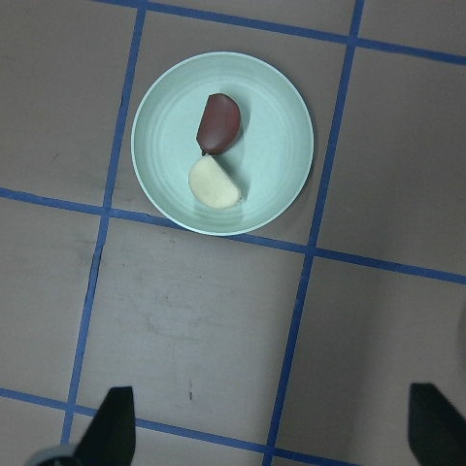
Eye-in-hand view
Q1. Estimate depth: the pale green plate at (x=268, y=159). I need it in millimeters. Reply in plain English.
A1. The camera sees the pale green plate at a depth of 513 mm.

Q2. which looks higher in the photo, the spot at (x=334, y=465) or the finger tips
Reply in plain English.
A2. The finger tips are higher in the photo.

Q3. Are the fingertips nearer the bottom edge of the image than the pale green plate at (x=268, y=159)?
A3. Yes.

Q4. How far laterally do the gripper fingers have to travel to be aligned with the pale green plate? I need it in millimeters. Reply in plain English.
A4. I need to move sideways to line up with the pale green plate, and the move is 27 mm to the right.

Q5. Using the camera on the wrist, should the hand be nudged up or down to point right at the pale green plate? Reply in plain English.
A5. As shown by the wrist cam, the gripper reaches the pale green plate in aim by moving up.

